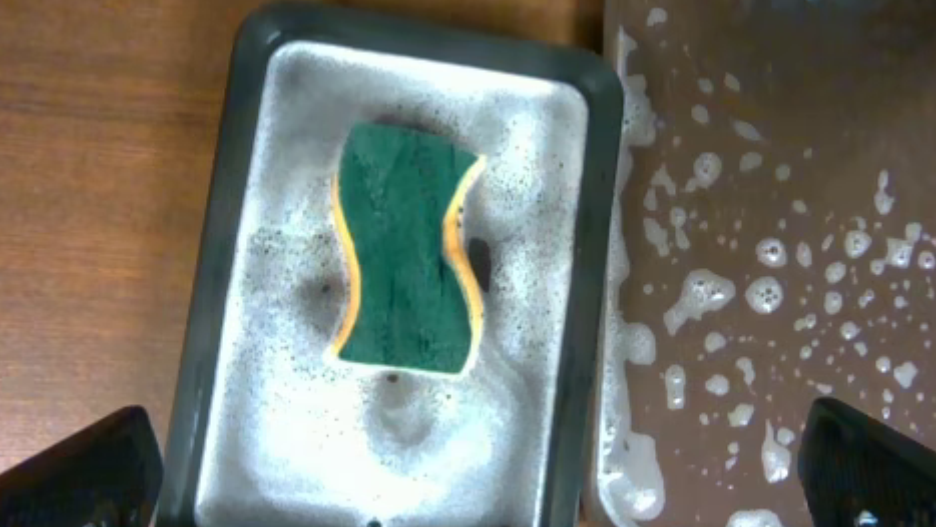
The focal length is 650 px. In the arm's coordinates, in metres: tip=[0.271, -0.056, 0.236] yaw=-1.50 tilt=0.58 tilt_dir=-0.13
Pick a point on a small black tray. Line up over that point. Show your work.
Small black tray: pixel (213, 309)
Going straight down, the gripper lands at: (423, 330)
Error right in the image: about -0.101 m
Error up in the image: about 0.008 m
Image right, in the arm's axes = (cos(yaw), sin(yaw)) = (cos(-1.50), sin(-1.50)) = (0.071, -0.997)
Image up, in the arm's axes = (-sin(yaw), cos(yaw)) = (0.997, 0.071)
Move = error right * image right + error up * image up = -0.101 * (0.071, -0.997) + 0.008 * (0.997, 0.071) = (0.001, 0.101) m
Target = tip + move = (0.271, -0.056) + (0.001, 0.101) = (0.272, 0.045) m
Distance to move = sqrt(0.001^2 + 0.101^2) = 0.101 m
Lined up before moving (within 0.02 m)? 0.101 >= 0.02, so no
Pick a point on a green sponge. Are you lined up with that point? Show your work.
Green sponge: pixel (409, 249)
Going straight down, the gripper lands at: (423, 330)
Error right in the image: about -0.006 m
Error up in the image: about 0.038 m
Image right, in the arm's axes = (cos(yaw), sin(yaw)) = (cos(-1.50), sin(-1.50)) = (0.071, -0.997)
Image up, in the arm's axes = (-sin(yaw), cos(yaw)) = (0.997, 0.071)
Move = error right * image right + error up * image up = -0.006 * (0.071, -0.997) + 0.038 * (0.997, 0.071) = (0.037, 0.009) m
Target = tip + move = (0.271, -0.056) + (0.037, 0.009) = (0.308, -0.047) m
Distance to move = sqrt(0.037^2 + 0.009^2) = 0.038 m
Lined up (within 0.02 m)? 0.038 >= 0.02, so no
